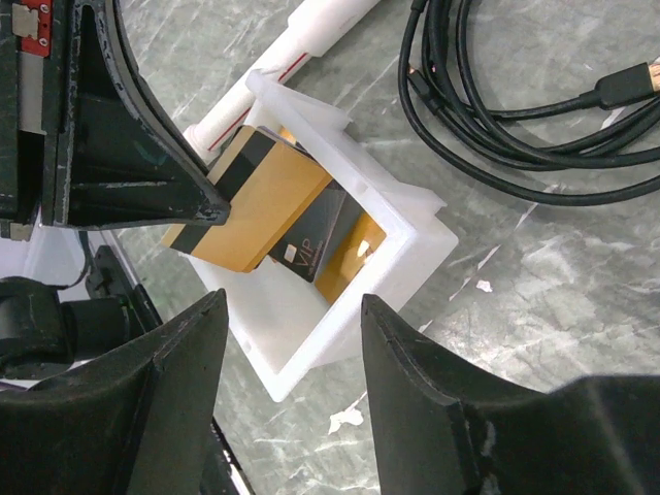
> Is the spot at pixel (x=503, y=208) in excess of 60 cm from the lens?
No
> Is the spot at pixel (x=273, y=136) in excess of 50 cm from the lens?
No
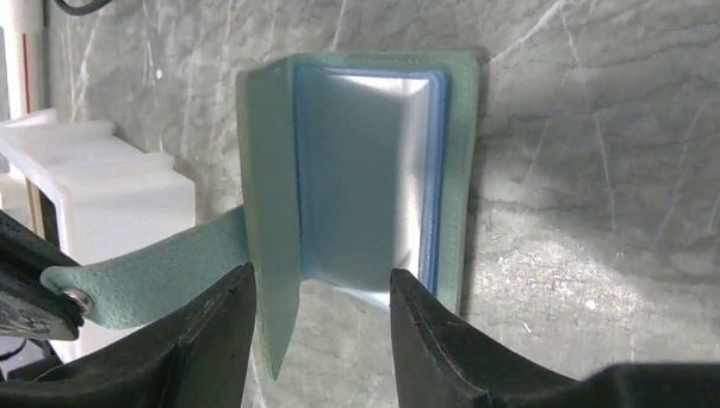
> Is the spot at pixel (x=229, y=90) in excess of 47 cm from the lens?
No
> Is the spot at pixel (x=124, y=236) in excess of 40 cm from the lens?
No
